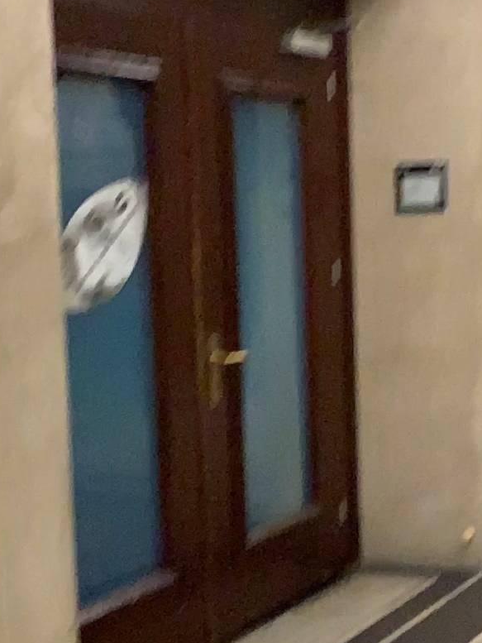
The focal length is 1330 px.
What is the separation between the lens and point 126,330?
13.8 ft

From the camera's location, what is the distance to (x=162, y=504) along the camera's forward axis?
4.43 m

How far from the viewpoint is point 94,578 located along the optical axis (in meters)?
4.12

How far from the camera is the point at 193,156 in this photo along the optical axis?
14.7 ft

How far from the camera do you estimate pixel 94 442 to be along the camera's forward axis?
4090mm

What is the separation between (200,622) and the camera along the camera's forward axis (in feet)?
15.1

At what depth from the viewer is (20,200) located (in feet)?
9.74
